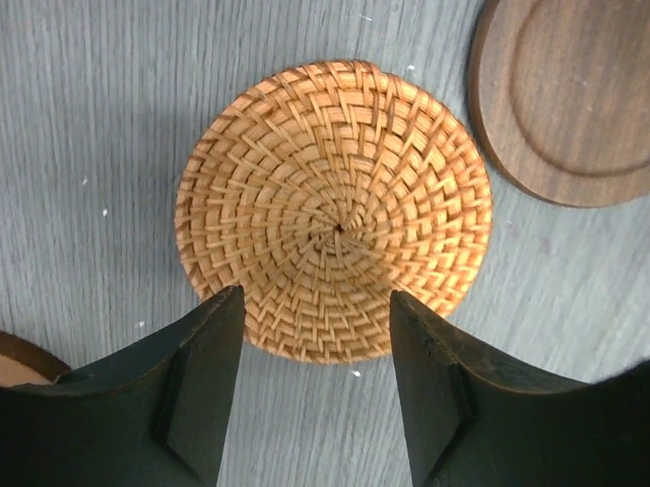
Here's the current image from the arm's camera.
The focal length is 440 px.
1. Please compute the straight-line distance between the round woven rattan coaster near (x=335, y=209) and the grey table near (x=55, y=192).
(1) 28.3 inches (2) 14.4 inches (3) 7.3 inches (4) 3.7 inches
(4) 3.7 inches
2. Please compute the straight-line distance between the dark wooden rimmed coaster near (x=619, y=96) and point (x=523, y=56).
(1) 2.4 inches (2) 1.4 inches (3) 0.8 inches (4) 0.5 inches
(2) 1.4 inches
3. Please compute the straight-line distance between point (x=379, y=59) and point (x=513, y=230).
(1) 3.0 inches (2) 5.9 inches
(1) 3.0 inches
